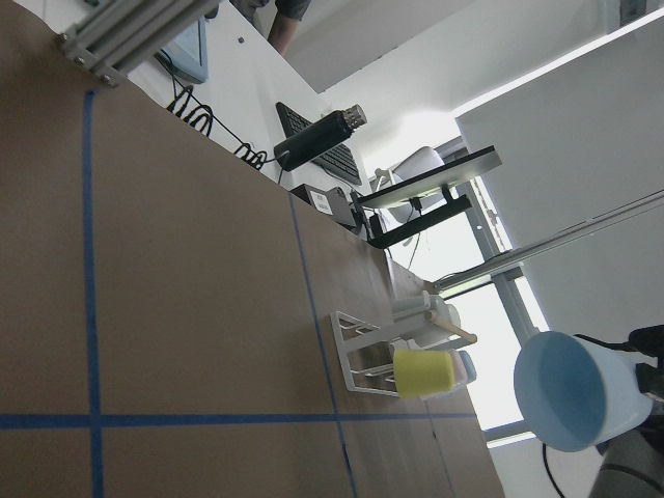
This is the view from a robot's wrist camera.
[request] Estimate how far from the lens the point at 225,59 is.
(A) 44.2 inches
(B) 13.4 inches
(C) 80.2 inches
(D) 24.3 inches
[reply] (A) 44.2 inches
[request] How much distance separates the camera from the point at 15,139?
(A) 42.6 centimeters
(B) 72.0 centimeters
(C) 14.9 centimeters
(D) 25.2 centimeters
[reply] (A) 42.6 centimeters
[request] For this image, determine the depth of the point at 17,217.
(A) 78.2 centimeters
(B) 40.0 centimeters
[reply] (B) 40.0 centimeters
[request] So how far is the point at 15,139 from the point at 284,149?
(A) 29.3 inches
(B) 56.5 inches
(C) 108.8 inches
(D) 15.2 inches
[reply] (A) 29.3 inches
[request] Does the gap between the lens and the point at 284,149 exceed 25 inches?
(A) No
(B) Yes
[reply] (B) Yes
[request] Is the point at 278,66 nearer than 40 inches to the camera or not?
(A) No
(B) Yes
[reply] (A) No
